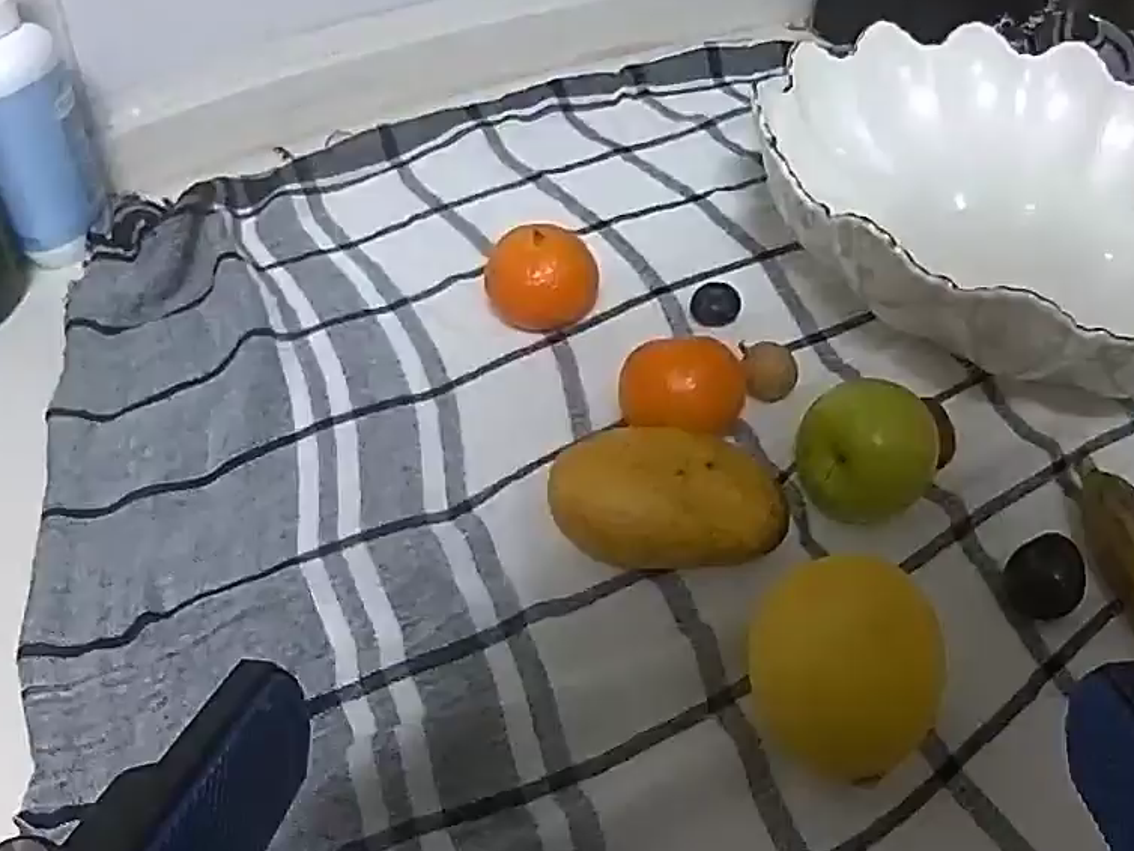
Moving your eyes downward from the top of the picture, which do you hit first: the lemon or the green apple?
The green apple.
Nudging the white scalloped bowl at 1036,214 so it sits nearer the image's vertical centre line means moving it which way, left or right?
Left.
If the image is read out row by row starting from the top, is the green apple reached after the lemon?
No.
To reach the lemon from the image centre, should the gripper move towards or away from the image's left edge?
Away from.
